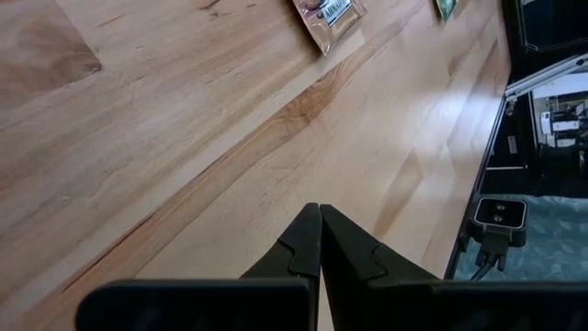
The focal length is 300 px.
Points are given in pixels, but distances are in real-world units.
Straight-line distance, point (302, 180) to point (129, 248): 8.2 cm.
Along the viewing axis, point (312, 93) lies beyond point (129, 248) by 6.4 cm.
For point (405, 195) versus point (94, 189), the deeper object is point (405, 195).
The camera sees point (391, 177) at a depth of 21.6 cm.
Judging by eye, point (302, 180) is 15.0 cm from the camera.
